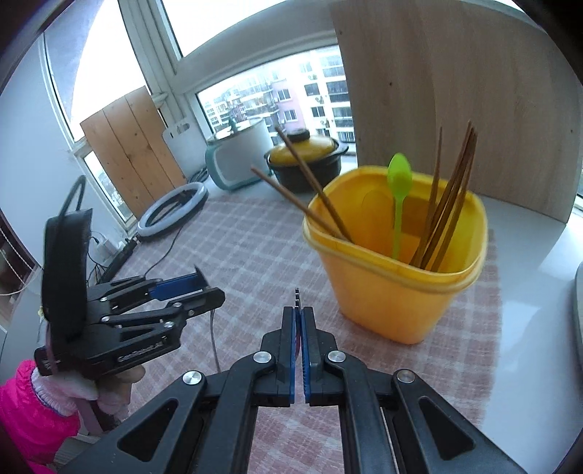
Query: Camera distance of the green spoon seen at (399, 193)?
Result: About 18.5 centimetres
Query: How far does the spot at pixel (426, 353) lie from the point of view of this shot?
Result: About 18.8 centimetres
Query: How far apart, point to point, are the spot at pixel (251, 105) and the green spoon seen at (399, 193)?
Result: About 62.5 centimetres
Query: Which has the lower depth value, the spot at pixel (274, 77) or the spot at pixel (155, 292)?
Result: The spot at pixel (155, 292)
